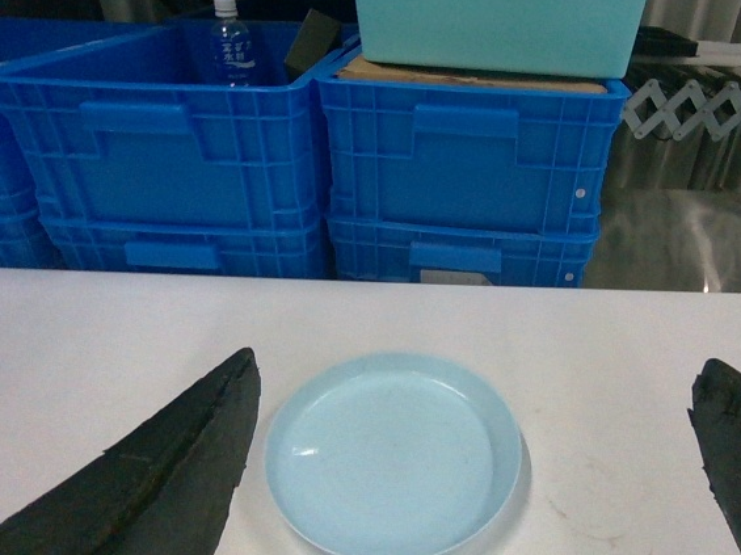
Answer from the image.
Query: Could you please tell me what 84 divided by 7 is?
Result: Twelve
Query: Aligning with the blue tray at (395, 454). Lateral correction? Vertical correction?
Result: 3.6 cm left; 25.1 cm down.
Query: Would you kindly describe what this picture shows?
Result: A light blue plate lies on a white table between two dark gripper fingers, with blue plastic crates, a bottle and a pale teal box behind it.
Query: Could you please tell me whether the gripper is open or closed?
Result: The gripper is open, with its two dark fingers held wide apart.
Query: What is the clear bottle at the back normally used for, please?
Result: Holding a drink
Query: Along the gripper's forward direction, how far do the fingertips have left to the blue tray at (395, 454)?
Result: About 18.3 cm.
